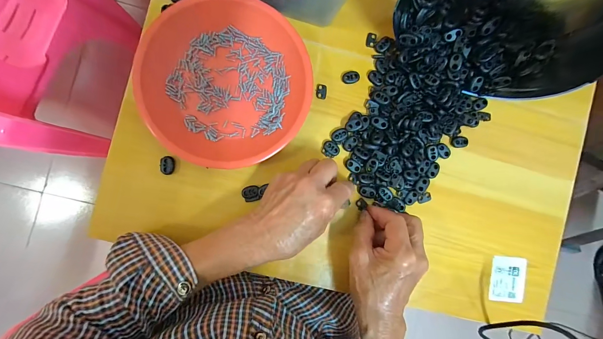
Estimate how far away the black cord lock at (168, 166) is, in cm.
31.5
